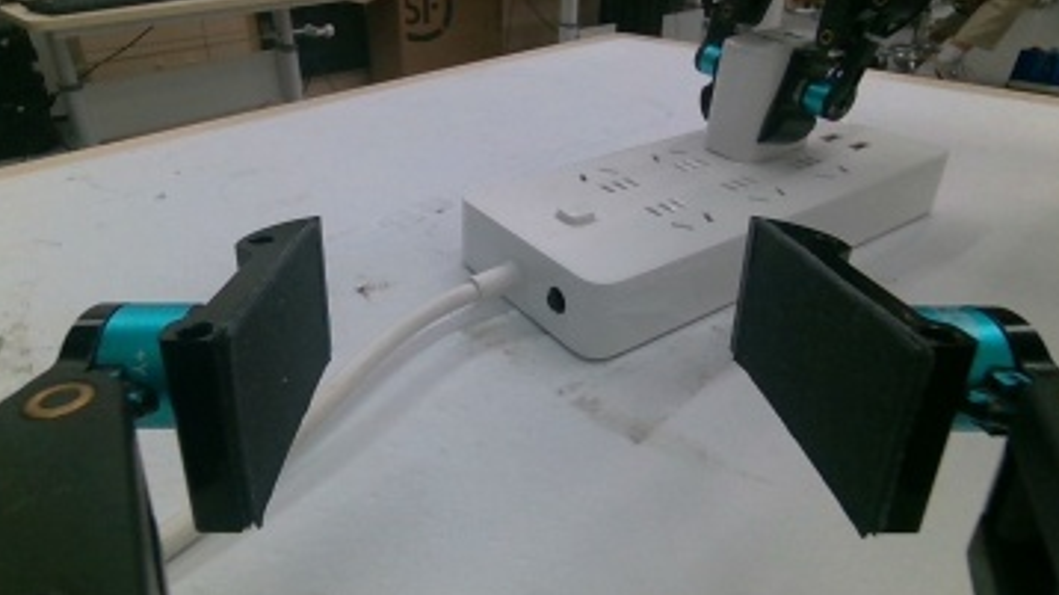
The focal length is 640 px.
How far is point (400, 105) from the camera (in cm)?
47.2
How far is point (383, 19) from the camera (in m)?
2.730
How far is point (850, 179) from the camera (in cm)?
26.1
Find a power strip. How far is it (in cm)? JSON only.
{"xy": [616, 232], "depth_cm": 22.2}
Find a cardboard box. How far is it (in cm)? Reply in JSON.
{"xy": [436, 22], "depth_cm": 275.2}
